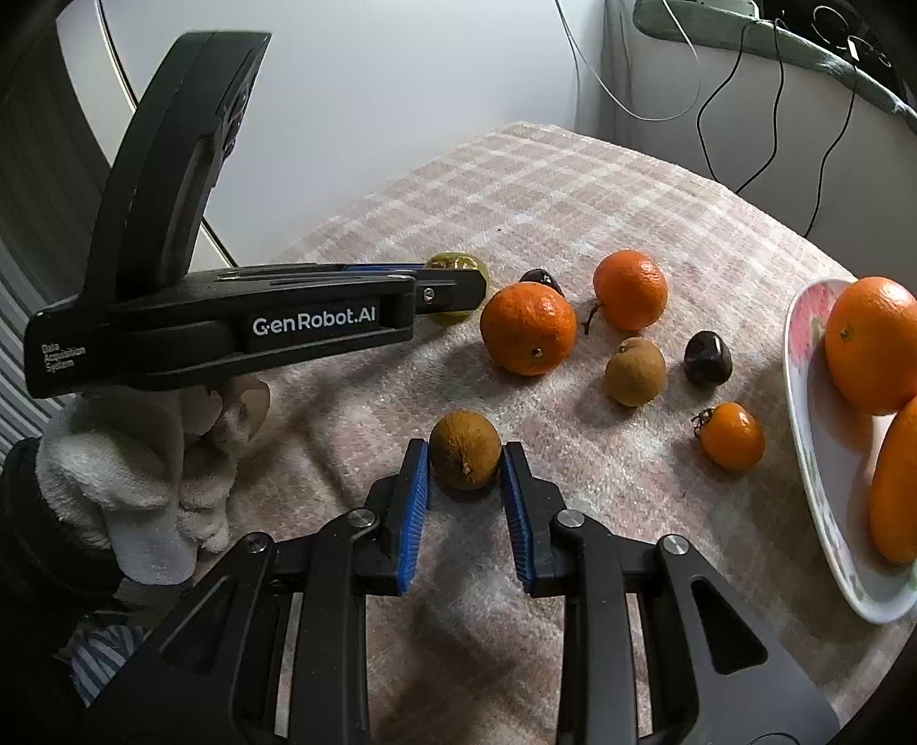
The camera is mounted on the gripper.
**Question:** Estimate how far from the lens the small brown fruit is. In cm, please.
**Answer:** approx. 11.4 cm

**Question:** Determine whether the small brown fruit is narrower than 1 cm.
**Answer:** no

